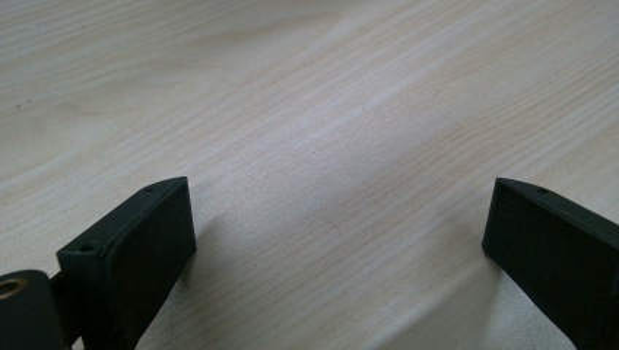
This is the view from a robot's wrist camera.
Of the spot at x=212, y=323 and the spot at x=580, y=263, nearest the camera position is the spot at x=580, y=263.
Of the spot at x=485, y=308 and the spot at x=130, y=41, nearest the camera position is the spot at x=485, y=308.
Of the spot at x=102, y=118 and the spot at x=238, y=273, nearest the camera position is the spot at x=238, y=273.
